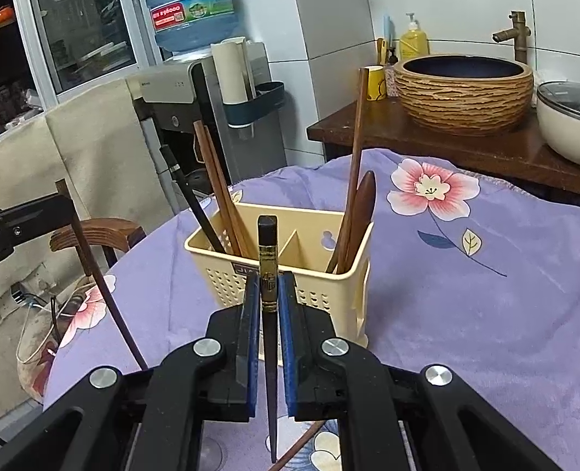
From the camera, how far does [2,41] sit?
66.7 centimetres

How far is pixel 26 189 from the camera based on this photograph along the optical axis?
2.616 feet

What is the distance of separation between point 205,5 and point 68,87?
1.722 ft

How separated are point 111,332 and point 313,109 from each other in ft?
2.646

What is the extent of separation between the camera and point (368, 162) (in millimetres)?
617

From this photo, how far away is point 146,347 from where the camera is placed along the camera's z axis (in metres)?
0.376

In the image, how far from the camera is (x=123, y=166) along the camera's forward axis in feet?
3.386

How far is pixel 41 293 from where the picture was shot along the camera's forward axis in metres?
0.901

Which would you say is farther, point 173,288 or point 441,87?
point 441,87

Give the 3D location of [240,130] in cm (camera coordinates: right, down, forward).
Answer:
(-13.7, -29.0, 89.4)

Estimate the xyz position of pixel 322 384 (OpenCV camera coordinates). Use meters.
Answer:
(0.008, 0.035, 0.073)

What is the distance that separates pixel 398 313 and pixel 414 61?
0.779 meters

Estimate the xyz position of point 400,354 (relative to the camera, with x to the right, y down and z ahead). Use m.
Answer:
(0.113, 0.124, 0.320)

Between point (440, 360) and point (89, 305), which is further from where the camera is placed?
point (89, 305)

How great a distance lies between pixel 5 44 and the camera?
0.680 meters

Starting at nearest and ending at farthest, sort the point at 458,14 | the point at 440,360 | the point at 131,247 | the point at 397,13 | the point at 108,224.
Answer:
the point at 440,360, the point at 131,247, the point at 108,224, the point at 458,14, the point at 397,13

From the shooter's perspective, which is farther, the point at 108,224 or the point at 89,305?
the point at 108,224

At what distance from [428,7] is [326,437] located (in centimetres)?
116.8

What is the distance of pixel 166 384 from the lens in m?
0.064

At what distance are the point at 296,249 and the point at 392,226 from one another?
235 mm

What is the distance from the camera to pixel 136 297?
0.452 meters

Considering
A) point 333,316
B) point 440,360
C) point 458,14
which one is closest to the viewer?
point 333,316

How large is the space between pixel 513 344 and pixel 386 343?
140 millimetres
